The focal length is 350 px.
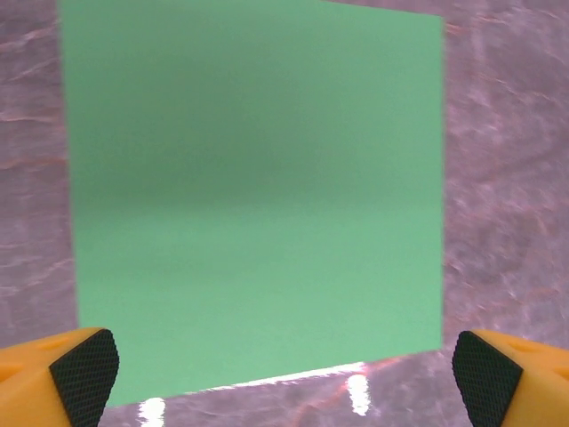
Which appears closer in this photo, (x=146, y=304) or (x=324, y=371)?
(x=146, y=304)

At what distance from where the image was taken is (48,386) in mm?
69

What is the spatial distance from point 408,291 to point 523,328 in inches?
3.64

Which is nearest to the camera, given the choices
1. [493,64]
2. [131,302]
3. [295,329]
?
[131,302]

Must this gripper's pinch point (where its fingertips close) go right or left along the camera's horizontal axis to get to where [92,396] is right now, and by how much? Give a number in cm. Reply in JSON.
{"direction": "left", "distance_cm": 4.7}

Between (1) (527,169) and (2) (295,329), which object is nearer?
(2) (295,329)

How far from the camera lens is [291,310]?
0.585 feet

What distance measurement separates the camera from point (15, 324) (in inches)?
5.71

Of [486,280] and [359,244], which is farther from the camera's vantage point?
[486,280]

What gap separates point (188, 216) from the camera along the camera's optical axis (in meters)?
0.162

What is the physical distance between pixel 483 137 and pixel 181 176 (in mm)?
174

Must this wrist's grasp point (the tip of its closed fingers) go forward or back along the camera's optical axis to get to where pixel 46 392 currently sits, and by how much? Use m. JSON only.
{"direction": "back", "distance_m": 0.025}

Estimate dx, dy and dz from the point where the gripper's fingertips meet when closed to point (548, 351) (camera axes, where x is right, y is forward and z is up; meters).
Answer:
(0.057, -0.019, 0.005)

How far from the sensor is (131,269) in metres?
0.156

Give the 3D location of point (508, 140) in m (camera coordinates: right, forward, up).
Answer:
(0.139, 0.211, 0.045)

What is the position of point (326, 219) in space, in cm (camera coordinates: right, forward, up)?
(2.4, 18.1, -0.3)

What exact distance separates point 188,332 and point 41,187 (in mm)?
90

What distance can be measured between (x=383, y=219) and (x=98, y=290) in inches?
5.69

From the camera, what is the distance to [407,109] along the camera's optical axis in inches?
7.50

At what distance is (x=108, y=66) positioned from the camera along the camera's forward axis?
0.149m

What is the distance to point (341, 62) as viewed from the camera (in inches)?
7.02

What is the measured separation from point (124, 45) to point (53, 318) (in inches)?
4.78

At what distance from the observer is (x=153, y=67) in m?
0.154

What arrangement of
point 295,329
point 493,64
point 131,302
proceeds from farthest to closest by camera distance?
1. point 493,64
2. point 295,329
3. point 131,302

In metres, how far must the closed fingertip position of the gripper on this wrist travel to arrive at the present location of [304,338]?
0.093

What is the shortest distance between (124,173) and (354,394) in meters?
0.164

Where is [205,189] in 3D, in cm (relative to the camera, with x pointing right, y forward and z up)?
(-3.5, 16.3, 1.1)
